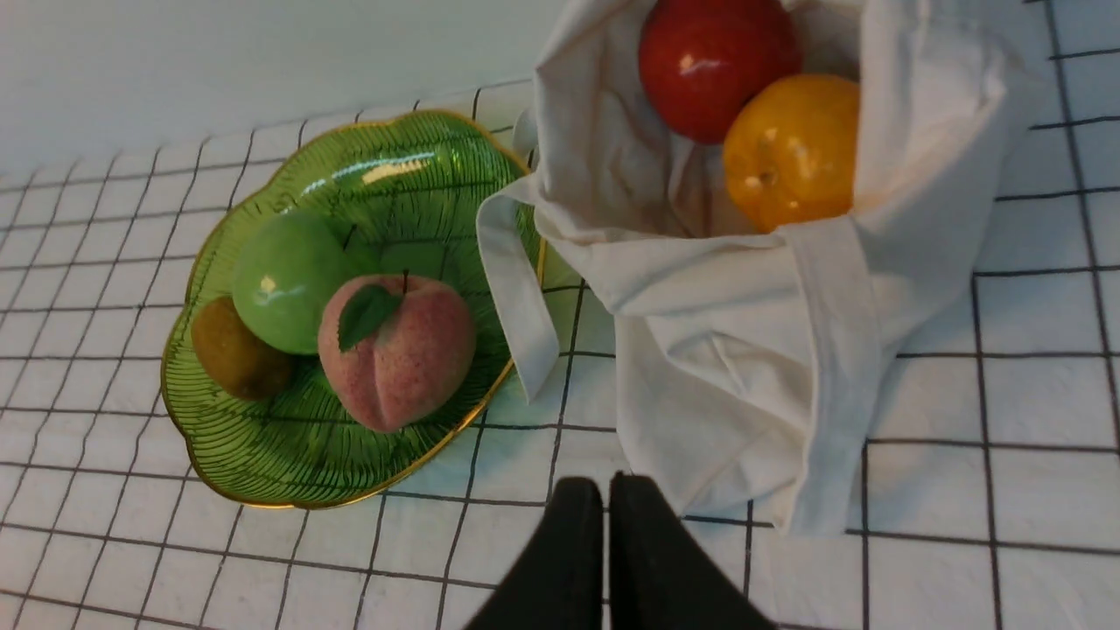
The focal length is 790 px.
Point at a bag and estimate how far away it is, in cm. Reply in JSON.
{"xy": [745, 349], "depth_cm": 37.9}
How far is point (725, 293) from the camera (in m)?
0.336
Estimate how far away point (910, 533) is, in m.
0.350
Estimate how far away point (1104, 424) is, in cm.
34.4
